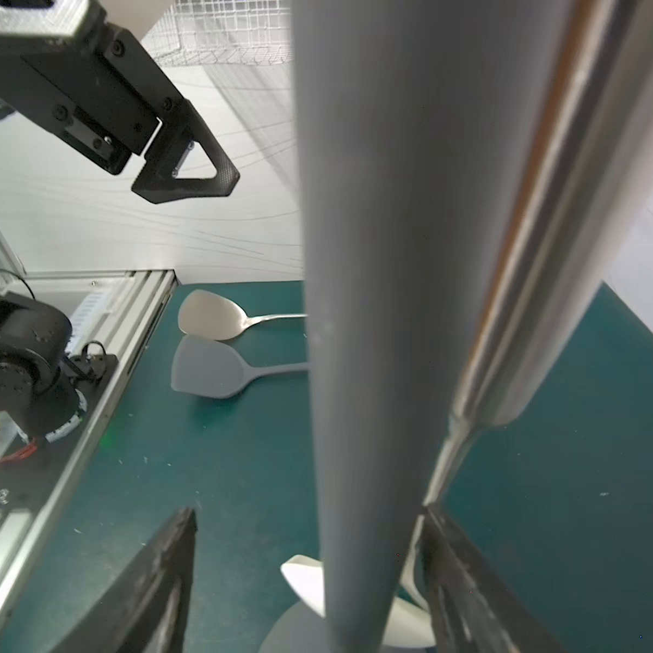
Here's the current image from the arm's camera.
Prompt: What lateral offset do the fingertips have to make up to be aligned with the grey spatula at (211, 373)?
Response: Left by 12.3 cm

Prompt: What's the approach distance from the fingertips to the grey spatula at (211, 373)?
Response: 33.6 cm

